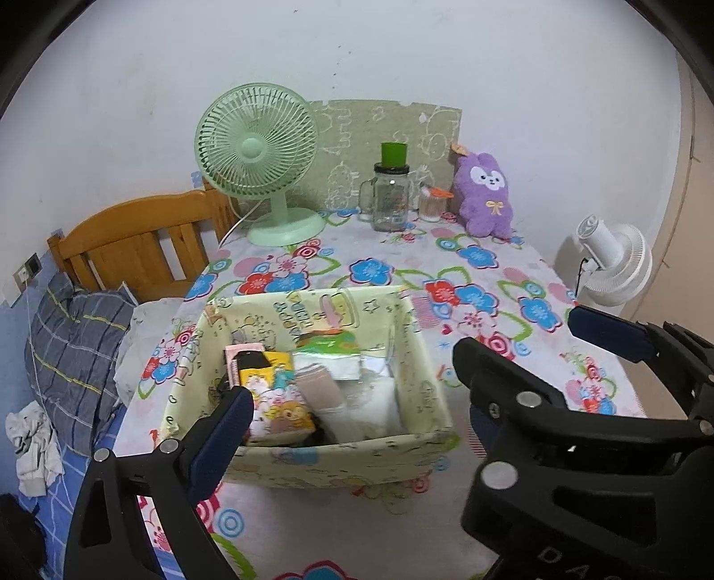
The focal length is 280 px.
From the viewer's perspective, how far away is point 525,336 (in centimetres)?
33.8

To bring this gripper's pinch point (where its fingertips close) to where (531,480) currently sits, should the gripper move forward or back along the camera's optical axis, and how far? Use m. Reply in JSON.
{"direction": "back", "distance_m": 0.090}

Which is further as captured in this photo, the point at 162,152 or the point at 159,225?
the point at 159,225

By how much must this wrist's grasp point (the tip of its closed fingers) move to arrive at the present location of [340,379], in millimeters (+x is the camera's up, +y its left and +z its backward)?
(-18, 15, -79)

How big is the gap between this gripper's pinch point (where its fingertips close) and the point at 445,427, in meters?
0.067

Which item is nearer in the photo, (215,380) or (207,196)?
(215,380)

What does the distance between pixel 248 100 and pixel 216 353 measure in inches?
14.88

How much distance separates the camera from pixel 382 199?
522 mm

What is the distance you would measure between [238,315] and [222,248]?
36.2 cm

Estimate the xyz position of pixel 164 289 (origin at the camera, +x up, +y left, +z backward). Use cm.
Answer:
(7.7, 66.2, -76.0)

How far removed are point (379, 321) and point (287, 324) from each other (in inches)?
3.60

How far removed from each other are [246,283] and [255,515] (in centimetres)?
35.8

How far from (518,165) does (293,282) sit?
0.661 meters

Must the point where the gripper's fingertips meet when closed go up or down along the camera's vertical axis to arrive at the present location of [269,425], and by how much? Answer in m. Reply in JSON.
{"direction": "down", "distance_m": 0.045}

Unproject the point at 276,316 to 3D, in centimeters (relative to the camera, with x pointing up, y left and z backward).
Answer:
(-0.5, 8.1, -25.7)

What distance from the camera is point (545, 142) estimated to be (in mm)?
525

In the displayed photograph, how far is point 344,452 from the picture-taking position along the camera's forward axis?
143 millimetres

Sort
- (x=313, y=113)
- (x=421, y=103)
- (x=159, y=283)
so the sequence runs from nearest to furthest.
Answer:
(x=313, y=113), (x=421, y=103), (x=159, y=283)

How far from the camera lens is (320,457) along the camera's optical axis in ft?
0.468

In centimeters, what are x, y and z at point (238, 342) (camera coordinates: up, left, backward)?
(-3.3, 13.1, -27.5)

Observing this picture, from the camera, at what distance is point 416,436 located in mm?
149

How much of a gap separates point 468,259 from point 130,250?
97.4cm

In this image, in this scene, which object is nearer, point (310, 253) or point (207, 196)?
point (310, 253)

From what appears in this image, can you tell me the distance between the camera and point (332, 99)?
1.590 feet

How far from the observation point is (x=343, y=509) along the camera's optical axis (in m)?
0.192

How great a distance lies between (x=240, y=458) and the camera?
0.137 m

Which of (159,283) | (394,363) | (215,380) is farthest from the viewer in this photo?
(159,283)
